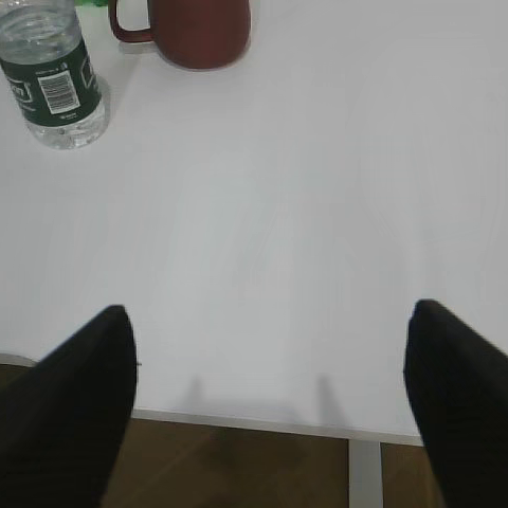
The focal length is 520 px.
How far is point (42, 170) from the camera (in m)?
0.334
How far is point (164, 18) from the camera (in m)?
0.368
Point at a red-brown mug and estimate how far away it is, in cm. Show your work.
Position in the image: (200, 34)
Opposite edges: (114, 34), (249, 34)
Size in pixels = 249 − 114 = 135 px
Actual size ≈ 10.0 cm
Distance from the camera = focal length × actual size ÷ size in pixels = 520 × 10.0 ÷ 135 = 38.5 cm
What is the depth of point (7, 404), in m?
0.079
